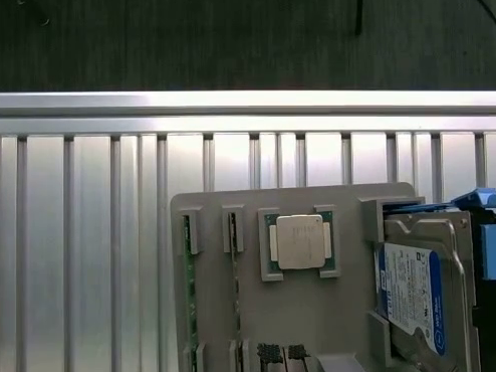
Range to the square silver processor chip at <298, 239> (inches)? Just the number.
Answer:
12.5
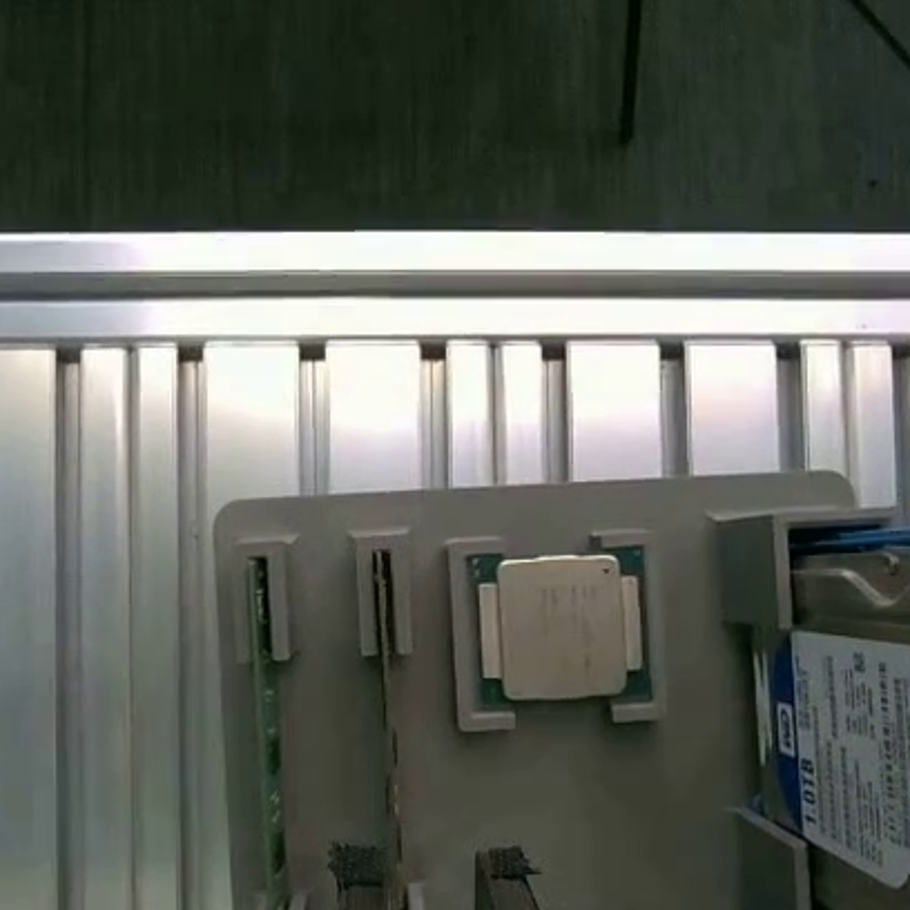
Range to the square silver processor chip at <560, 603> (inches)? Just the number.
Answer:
10.5
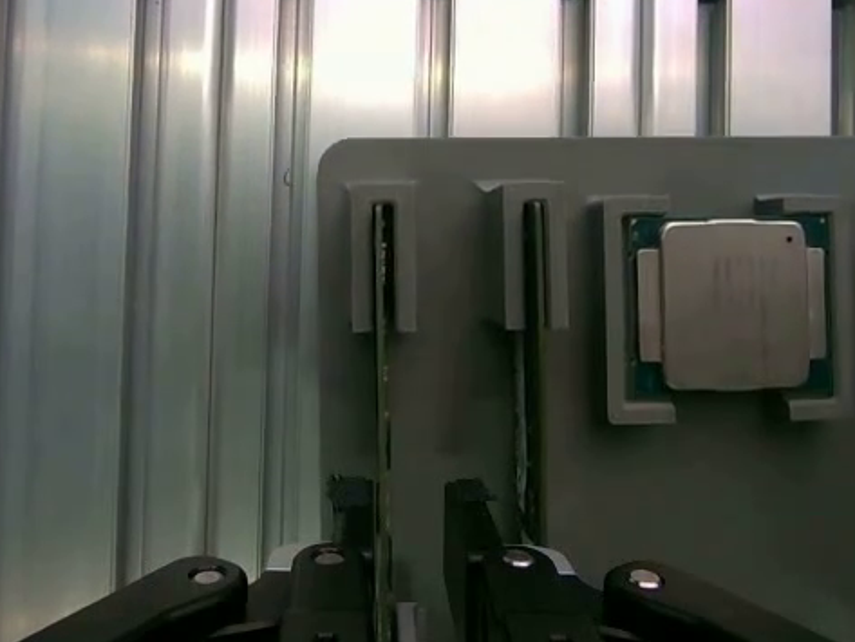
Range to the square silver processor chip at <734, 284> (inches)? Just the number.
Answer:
7.0
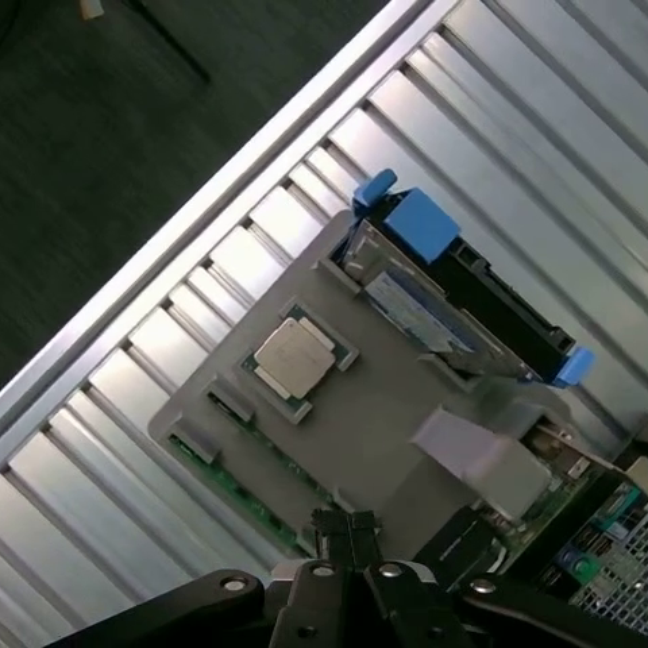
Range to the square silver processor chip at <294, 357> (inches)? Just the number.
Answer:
13.8
